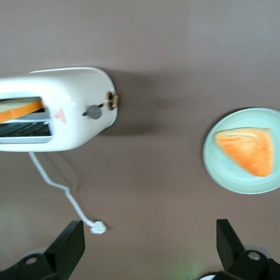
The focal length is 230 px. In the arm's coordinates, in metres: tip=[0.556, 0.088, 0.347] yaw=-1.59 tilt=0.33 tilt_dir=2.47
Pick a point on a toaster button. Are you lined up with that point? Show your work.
Toaster button: at (95, 111)
Where the gripper would land: (195, 103)
Gap right in the image ~ -0.149 m
Gap up in the image ~ 0.016 m (measured parallel to the ground, though from here the point appears below the landing spot)
Image right, in the arm's axes = (cos(yaw), sin(yaw)) = (cos(-1.59), sin(-1.59)) = (-0.019, -1.000)
Image up, in the arm's axes = (-sin(yaw), cos(yaw)) = (1.000, -0.019)
Move = gap right * image right + gap up * image up = -0.149 * (-0.019, -1.000) + 0.016 * (1.000, -0.019) = (0.019, 0.149) m
Target = tip + move = (0.556, 0.088) + (0.019, 0.149) = (0.575, 0.237) m
Length of the move = sqrt(0.019**2 + 0.149**2) = 0.150 m
Lined up (within 0.02 m)? 0.150 >= 0.02, so no
